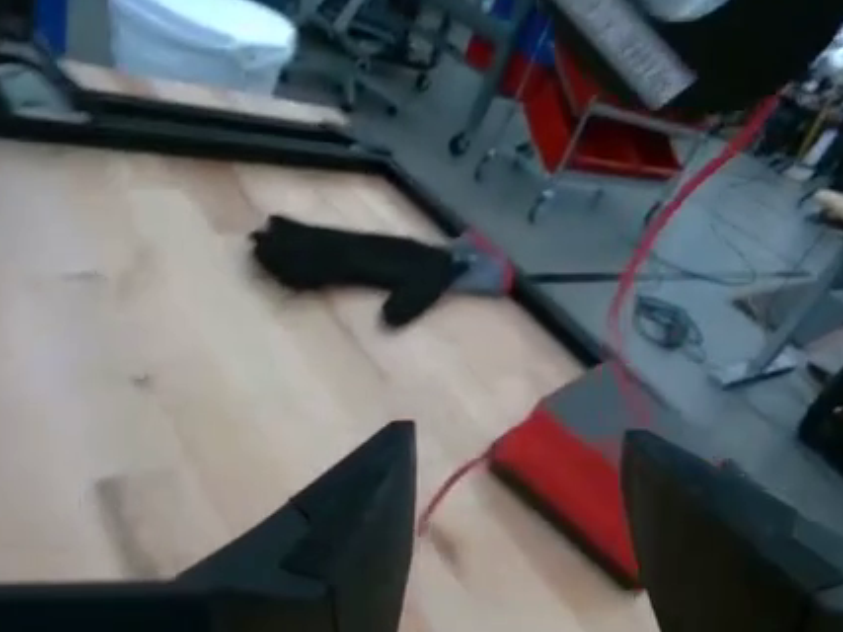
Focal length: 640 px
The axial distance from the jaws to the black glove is 35 cm.
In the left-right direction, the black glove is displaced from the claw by 12 cm left.
